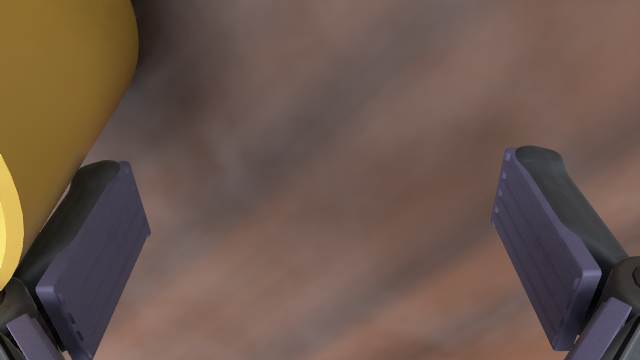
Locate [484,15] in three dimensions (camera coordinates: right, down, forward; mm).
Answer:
(44, -44, 137)

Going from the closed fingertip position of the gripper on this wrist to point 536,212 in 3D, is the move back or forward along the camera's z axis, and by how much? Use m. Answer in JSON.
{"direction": "back", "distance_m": 0.026}

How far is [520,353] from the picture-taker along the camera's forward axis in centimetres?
22.3

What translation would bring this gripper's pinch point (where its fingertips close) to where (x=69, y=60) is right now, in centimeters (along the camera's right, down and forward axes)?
(-4.7, -2.6, -4.0)

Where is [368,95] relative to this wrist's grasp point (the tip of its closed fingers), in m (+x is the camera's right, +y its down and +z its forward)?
(0.015, -0.028, 0.014)

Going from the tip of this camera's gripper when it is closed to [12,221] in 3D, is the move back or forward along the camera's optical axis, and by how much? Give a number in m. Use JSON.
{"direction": "back", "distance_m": 0.057}

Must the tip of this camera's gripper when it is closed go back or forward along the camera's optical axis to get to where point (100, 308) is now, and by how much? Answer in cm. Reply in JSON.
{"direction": "back", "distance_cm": 2.3}

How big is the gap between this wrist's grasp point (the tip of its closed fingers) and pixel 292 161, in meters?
0.03

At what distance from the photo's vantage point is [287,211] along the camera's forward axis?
6.93 inches

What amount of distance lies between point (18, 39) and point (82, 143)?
0.03m

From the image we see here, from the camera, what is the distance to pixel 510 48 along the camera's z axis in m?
0.14

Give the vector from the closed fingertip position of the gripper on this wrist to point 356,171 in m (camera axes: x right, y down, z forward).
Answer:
(0.013, -0.006, 0.030)

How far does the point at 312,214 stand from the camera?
177mm

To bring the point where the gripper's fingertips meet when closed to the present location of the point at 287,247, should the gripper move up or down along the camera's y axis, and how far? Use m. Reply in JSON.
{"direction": "down", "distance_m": 0.022}

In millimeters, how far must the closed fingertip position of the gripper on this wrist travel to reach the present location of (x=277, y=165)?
32

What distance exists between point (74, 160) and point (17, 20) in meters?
0.03

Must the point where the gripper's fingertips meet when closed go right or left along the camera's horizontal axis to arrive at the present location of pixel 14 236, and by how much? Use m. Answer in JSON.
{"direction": "left", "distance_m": 0.049}

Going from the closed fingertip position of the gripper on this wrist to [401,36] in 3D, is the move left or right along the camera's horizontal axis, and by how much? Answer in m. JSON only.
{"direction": "right", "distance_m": 0.023}

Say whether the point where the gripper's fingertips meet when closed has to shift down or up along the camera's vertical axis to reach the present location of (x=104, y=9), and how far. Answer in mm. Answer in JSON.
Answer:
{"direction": "up", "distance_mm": 41}

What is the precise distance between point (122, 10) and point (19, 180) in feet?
0.20
